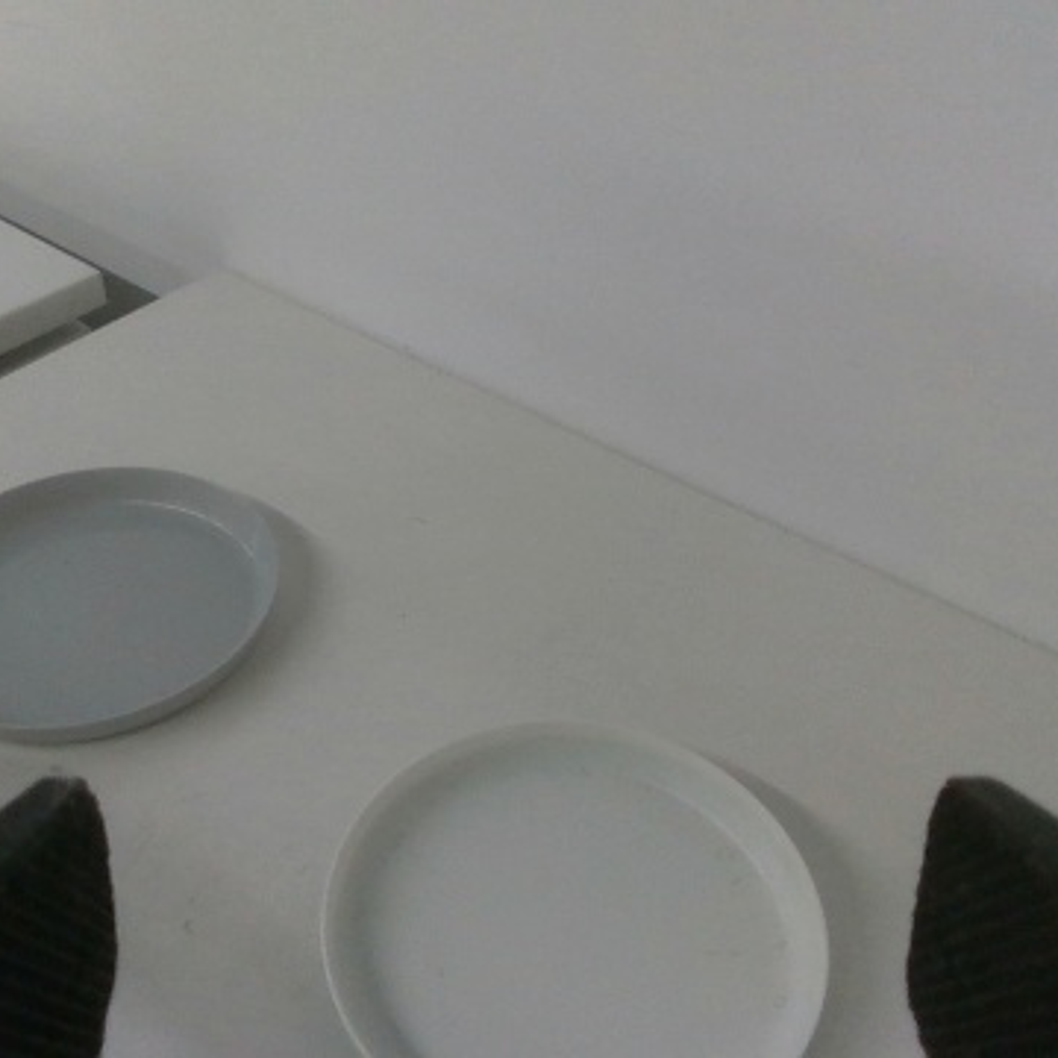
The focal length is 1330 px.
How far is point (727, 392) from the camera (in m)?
0.680
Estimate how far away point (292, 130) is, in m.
0.803
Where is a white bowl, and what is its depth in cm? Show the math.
Pixel: (577, 900)
Endpoints: (330, 890), (815, 890)
Span in pixels = 815 - 330 = 485 px
Actual span ≈ 19.0 cm
Depth = focal length × actual span / span in pixels = 1330 × 19.0 / 485 = 52.1 cm
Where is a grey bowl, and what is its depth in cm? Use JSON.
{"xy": [86, 601], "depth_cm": 65.8}
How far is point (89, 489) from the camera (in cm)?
71.1
